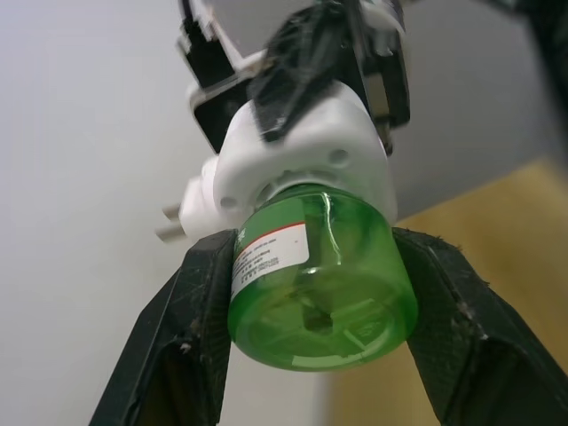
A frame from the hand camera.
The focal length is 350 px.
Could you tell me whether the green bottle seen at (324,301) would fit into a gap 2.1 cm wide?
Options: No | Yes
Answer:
No
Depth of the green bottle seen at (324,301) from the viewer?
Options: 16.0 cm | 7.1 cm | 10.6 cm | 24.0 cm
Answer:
7.1 cm
